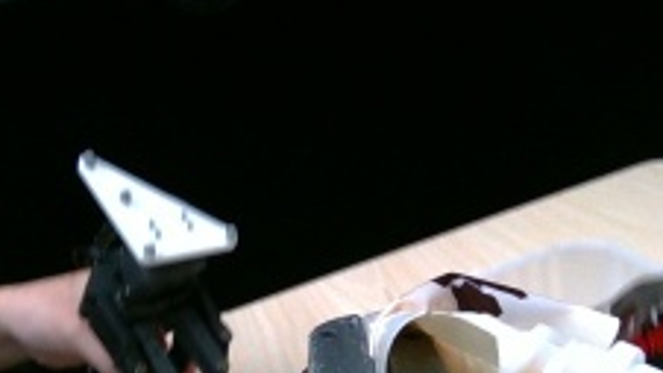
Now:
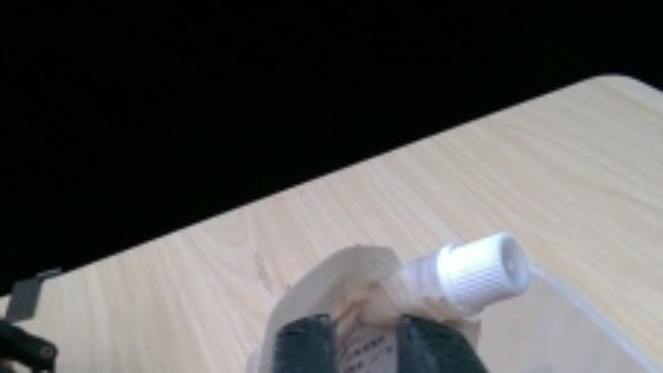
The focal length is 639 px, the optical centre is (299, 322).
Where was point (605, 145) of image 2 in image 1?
[658, 206]
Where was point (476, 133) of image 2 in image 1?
[552, 205]
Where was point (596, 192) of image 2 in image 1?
[652, 236]
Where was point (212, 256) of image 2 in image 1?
[350, 292]
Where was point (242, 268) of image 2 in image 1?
[375, 297]
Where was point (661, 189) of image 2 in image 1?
out of view
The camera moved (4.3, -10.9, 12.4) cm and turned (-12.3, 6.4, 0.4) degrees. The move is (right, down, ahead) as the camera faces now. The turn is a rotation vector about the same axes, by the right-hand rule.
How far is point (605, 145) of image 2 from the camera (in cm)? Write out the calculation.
Same point in image 1: (658, 206)
Lens distortion: small
Without the rotation = (658, 206) rotated by (12.3, -6.4, -0.4) degrees = (587, 65)
Disparity in y = 65 - 145 = -80 px
Pixels from centre = 65 - 322 = -257 px
Depth = (focal length * move down - pixels from centre * move ahead) / disparity = (639 * (-10.9) - (-257) * 12.4) / (-80) = (-6965.1 - (-3186.8)) / (-80) = -3778.3 / (-80) = 47.2 cm
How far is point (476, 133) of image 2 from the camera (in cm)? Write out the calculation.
Same point in image 1: (552, 205)
Lens distortion: small
Without the rotation = (552, 205) rotated by (12.3, -6.4, -0.4) degrees = (484, 61)
Disparity in y = 61 - 133 = -72 px
Pixels from centre = 61 - 322 = -261 px
Depth = (focal length * move down - pixels from centre * move ahead) / disparity = (639 * (-10.9) - (-261) * 12.4) / (-72) = (-6965.1 - (-3236.4)) / (-72) = -3728.7 / (-72) = 51.8 cm
